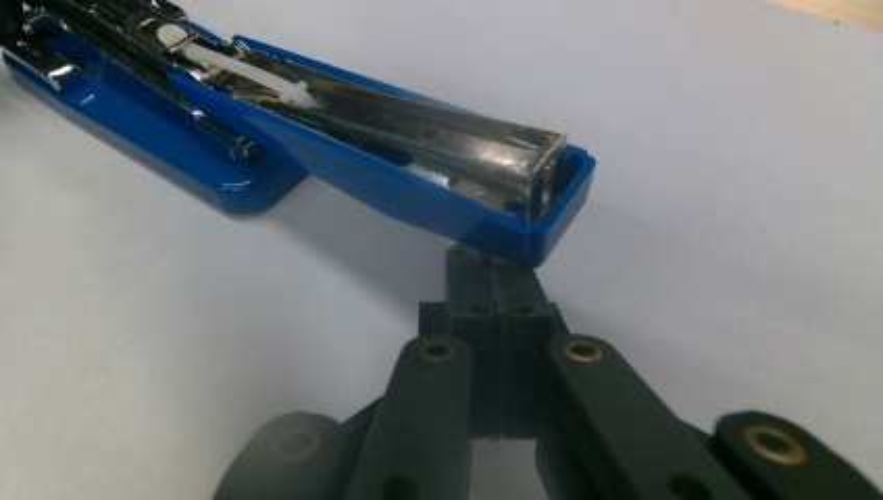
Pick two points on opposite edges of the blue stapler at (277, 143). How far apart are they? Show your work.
Physical size: about 4.6 cm
Endpoints: (255, 211), (306, 58)
Size in the image = sqrt((306 - 255)^2 + (211 - 58)^2) = 161 px
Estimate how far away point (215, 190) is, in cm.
13.0
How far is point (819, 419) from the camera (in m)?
0.104
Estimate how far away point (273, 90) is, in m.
0.118
